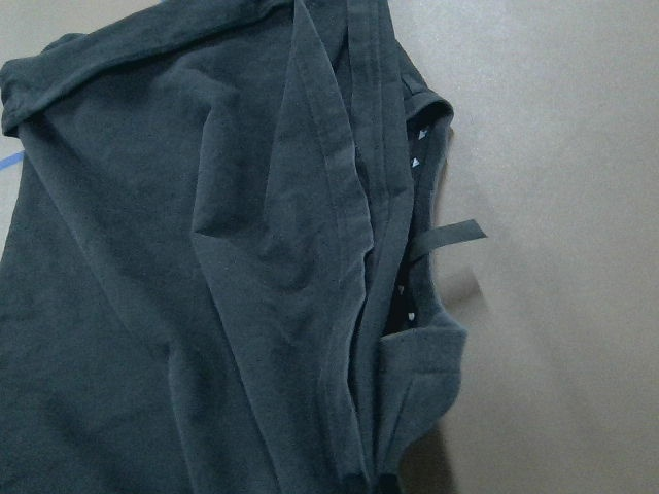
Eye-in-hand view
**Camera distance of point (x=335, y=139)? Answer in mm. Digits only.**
294

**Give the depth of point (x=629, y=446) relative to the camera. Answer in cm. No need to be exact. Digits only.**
23

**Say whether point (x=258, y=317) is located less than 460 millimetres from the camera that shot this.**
Yes.

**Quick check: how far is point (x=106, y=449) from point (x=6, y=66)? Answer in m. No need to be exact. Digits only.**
0.32

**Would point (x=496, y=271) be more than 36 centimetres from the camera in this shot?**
No.

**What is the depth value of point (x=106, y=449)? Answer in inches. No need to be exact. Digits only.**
11

